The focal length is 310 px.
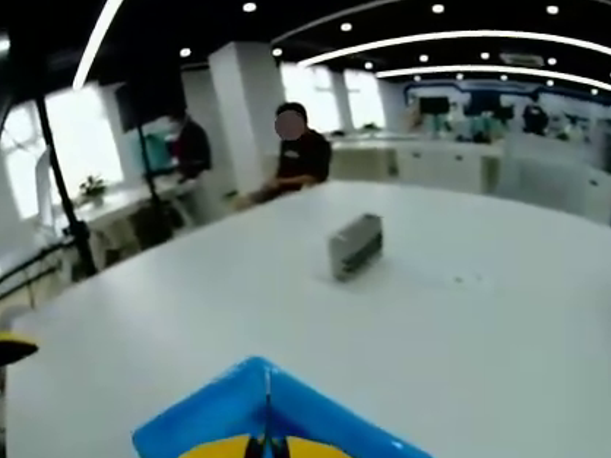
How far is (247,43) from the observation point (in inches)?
136.08

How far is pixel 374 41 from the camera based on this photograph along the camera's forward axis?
4.27 m

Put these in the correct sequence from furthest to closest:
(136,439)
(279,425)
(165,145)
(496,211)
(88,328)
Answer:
(165,145)
(496,211)
(88,328)
(279,425)
(136,439)

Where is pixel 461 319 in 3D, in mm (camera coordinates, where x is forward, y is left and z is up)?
(329, -190, -99)

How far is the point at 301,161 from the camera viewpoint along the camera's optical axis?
2203 millimetres

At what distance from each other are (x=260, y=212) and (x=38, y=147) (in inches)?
149.39

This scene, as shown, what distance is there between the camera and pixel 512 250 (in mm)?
482

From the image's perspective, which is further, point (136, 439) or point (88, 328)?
point (88, 328)

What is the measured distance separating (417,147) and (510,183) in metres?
1.33

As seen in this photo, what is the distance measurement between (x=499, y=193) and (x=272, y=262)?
1.19m

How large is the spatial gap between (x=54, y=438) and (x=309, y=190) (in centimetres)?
101.0

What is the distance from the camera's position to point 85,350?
339 mm

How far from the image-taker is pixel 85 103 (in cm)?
314.7

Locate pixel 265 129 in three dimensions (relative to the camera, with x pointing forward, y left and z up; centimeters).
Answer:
(380.9, 47.5, 127.9)

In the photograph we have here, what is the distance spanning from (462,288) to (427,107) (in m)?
4.85

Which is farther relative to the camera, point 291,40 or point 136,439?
point 291,40

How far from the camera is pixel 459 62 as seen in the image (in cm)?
465.1

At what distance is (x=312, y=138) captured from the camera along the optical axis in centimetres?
220.1

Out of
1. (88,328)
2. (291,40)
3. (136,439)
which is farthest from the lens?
(291,40)

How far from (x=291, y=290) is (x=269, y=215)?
1.409ft

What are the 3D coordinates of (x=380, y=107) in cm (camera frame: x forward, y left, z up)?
(642.1, -170.1, 272.3)

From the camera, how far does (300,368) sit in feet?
0.95

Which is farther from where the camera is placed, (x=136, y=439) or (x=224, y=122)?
(x=224, y=122)
